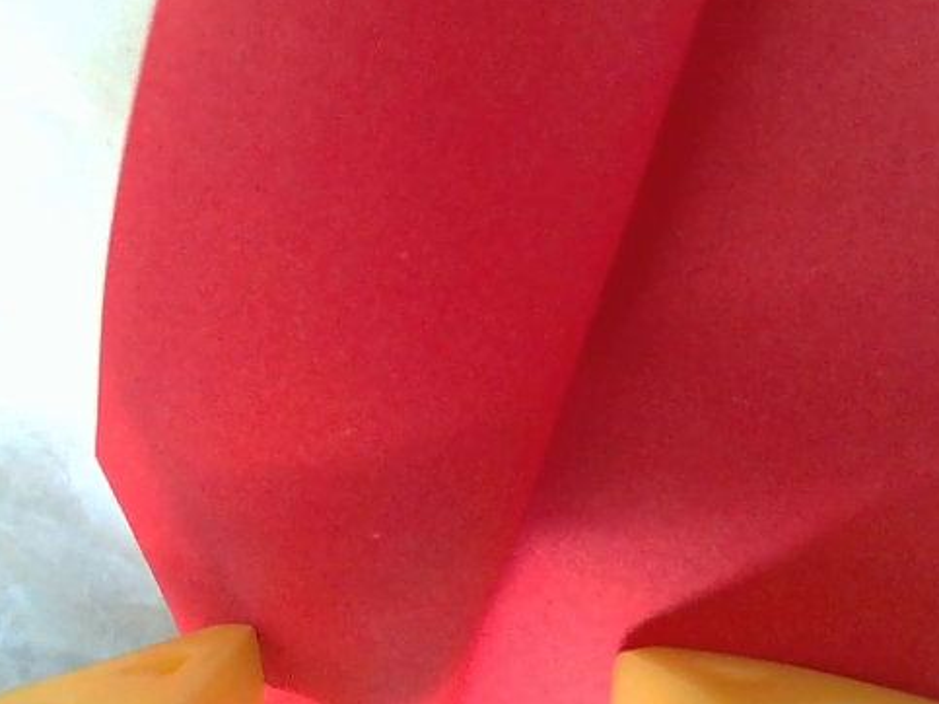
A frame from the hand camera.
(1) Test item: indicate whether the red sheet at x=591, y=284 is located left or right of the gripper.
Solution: Right
